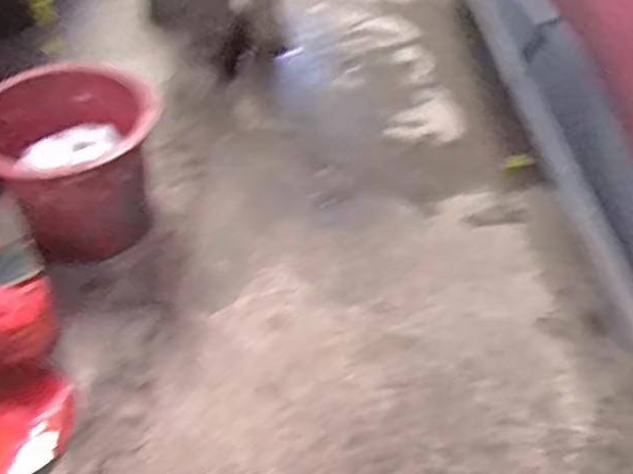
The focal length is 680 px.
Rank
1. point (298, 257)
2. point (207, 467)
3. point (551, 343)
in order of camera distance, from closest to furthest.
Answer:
point (207, 467) → point (551, 343) → point (298, 257)

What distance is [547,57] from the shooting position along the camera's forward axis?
3.522ft

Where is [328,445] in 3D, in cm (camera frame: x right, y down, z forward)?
(1.7, 29.6, 96.1)

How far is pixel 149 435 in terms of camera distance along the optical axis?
93.3cm

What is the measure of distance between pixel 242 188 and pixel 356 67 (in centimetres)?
58.2

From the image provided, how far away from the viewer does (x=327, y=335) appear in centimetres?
111.3

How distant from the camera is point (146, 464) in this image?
905 millimetres

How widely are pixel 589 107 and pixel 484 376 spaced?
435mm

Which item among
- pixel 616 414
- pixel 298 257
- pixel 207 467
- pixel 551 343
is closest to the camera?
pixel 207 467

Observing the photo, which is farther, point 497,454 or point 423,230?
point 423,230

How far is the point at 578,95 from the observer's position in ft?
3.138

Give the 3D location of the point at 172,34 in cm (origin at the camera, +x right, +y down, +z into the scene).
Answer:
(-33.5, -47.1, 155.9)

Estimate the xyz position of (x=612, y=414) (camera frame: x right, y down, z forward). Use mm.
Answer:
(441, 265, 1035)

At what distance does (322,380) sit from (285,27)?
53.85 inches

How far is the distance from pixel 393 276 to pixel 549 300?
0.273 metres

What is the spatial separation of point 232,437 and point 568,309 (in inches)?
24.25

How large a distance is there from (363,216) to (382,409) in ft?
1.524

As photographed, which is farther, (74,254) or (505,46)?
(505,46)

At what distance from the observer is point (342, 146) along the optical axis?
1510mm

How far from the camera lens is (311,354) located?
1.080 meters

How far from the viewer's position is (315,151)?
1.453 m

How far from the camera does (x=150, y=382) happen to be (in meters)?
0.987

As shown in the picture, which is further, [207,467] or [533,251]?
[533,251]
